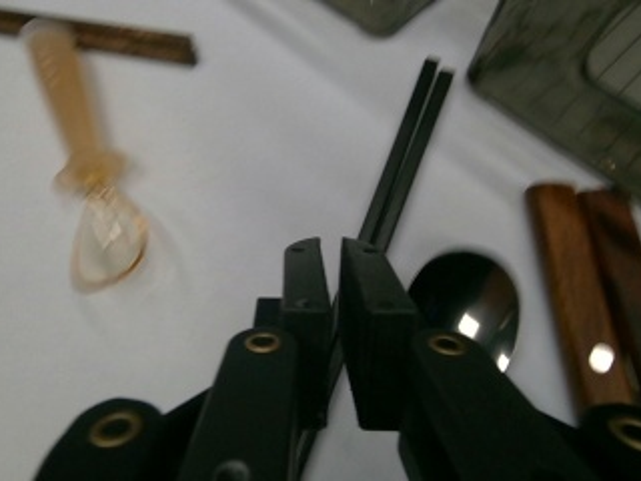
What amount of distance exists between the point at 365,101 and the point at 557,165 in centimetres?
7.7

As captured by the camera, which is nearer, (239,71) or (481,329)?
(481,329)

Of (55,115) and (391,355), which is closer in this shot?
(391,355)

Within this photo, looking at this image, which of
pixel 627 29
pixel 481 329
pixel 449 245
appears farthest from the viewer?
pixel 627 29

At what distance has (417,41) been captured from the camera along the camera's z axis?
0.193 meters

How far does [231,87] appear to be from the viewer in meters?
0.181

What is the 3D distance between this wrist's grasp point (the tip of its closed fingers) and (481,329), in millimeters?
53

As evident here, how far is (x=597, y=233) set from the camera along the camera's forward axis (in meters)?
0.150

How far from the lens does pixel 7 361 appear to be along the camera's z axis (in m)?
0.134

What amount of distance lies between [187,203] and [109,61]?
0.084m

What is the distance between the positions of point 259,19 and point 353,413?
0.562ft

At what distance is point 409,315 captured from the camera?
0.238 feet

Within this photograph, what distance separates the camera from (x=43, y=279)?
14.5 cm

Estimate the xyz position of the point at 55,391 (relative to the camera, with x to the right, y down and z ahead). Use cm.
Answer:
(-8.5, 4.8, 13.1)

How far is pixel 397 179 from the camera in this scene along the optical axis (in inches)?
6.46

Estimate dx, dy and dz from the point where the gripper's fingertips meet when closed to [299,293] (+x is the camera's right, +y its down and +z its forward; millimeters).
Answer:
(-4, 1, -36)

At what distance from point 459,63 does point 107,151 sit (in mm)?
148

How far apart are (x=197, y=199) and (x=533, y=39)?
0.418 feet

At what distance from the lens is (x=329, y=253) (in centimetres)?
15.2

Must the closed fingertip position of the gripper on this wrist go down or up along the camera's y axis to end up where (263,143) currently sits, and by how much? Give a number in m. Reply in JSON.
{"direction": "up", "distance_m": 0.047}

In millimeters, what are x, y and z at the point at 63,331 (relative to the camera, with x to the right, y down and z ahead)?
(-86, 31, 139)

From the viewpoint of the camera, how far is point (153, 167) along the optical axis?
165mm

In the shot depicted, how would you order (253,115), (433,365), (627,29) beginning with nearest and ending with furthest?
(433,365) → (253,115) → (627,29)

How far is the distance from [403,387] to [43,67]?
181mm

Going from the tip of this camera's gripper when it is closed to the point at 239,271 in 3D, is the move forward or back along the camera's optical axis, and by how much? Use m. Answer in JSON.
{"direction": "forward", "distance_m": 0.037}

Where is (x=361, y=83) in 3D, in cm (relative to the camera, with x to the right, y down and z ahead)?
(1.7, -6.6, 18.4)

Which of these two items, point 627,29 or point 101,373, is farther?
point 627,29
